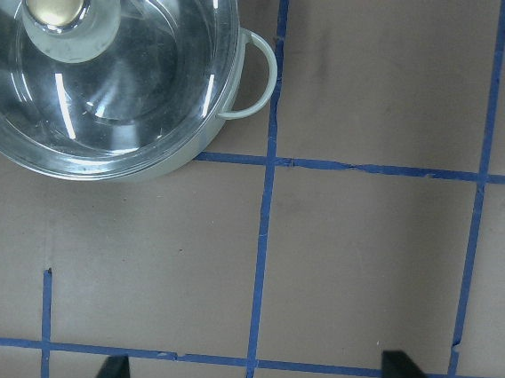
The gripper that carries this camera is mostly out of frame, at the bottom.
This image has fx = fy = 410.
**Question:** How far ahead along the tool axis is the lid at pixel (84,89) from the TCP (centimeters)? Use a full sentence.
**Answer:** Measured along the approach axis, the fingertips are short of the lid at pixel (84,89) by 24.7 centimeters.

**Question:** left or right for the lid at pixel (84,89)
Use a full sentence.
**Answer:** From the hand's current position, the lid at pixel (84,89) is to the left.

**Question:** How much do I need to move up or down, in my own frame, to center the gripper on the lid at pixel (84,89) (centimeters)? Use a full sentence.
**Answer:** To bring the jaws onto the lid at pixel (84,89) vertically in the wrist view, the gripper should travel 14.8 centimeters up.

